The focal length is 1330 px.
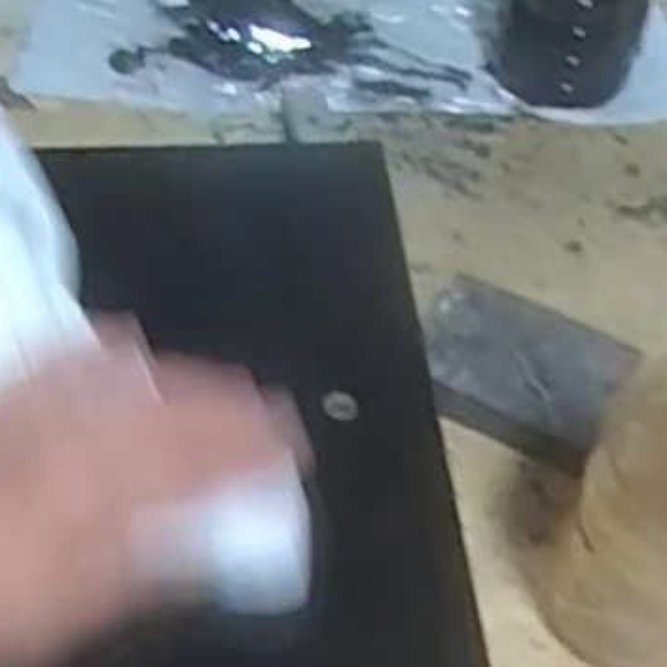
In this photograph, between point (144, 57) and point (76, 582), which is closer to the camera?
point (76, 582)

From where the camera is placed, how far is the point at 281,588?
1.433 feet

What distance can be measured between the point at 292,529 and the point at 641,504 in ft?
0.406

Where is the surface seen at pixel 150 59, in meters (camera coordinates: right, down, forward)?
(-0.111, -0.166, 0.809)

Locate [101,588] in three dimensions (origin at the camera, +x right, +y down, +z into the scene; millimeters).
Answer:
(-73, 80, 422)

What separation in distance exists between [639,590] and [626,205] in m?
0.307

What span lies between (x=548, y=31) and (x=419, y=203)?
141 mm

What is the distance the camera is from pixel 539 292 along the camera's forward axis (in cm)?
68.3

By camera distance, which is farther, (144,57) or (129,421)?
(144,57)

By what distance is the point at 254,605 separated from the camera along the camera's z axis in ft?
1.419

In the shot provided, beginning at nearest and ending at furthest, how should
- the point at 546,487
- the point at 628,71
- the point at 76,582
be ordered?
the point at 76,582 < the point at 546,487 < the point at 628,71

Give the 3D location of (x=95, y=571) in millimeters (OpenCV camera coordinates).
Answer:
(-75, 75, 423)

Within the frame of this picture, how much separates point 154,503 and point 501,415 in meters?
0.224

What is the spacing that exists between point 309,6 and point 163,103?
121mm

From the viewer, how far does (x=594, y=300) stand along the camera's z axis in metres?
0.686

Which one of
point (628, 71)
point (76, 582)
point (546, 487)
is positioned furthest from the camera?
point (628, 71)

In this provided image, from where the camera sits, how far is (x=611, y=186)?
0.744 m

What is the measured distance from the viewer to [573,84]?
2.627 feet

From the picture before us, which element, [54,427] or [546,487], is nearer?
[54,427]

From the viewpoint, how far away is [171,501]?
0.438 m

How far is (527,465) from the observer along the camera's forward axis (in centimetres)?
62.0

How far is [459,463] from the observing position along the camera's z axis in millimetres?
610

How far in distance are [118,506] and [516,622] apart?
210mm
